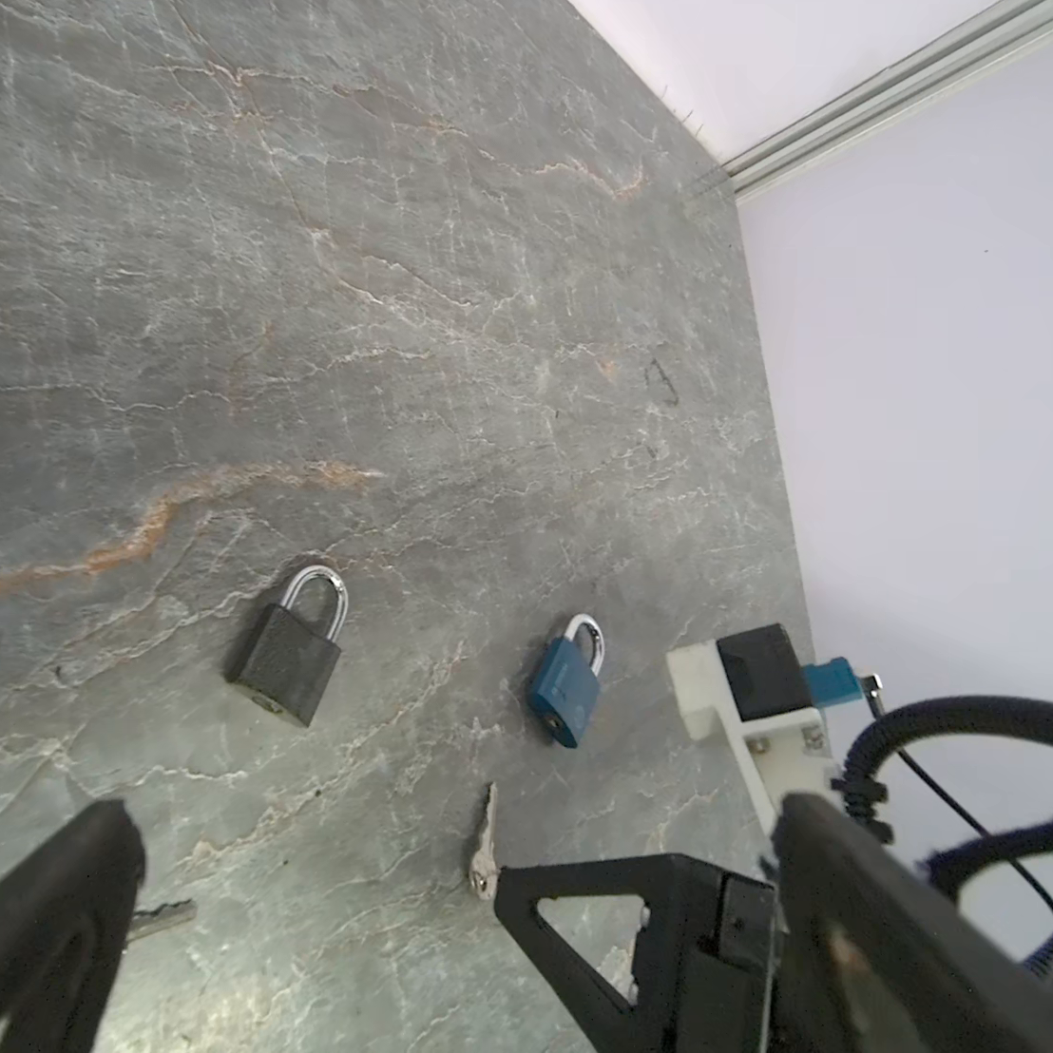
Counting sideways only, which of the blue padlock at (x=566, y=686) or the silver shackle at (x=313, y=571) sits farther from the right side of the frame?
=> The silver shackle
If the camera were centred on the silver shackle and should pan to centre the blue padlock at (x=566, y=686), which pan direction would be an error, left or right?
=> Left
